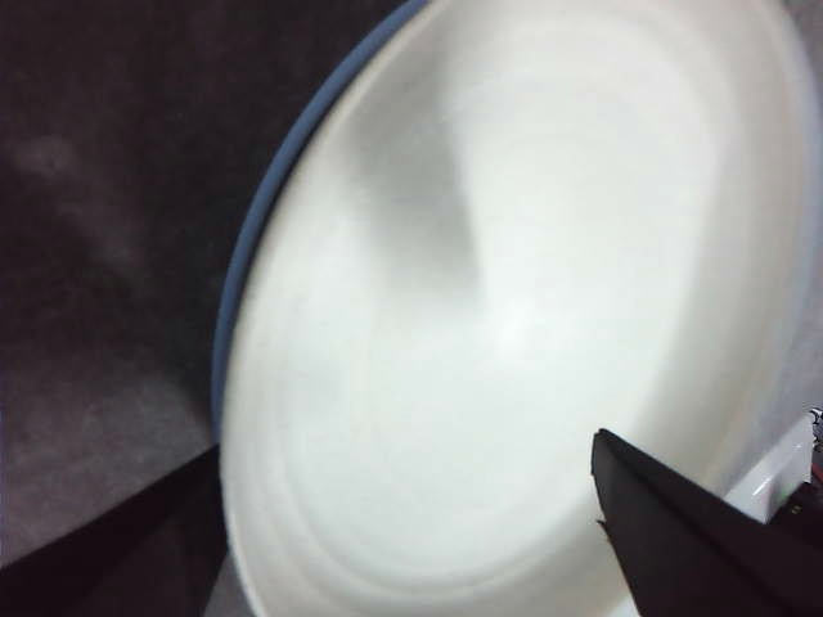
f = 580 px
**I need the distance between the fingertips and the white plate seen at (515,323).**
~6.3 cm

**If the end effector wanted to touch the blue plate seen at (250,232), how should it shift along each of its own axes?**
4.0 cm left / 4.1 cm up / 2.7 cm forward

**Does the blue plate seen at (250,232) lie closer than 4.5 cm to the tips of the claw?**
nope

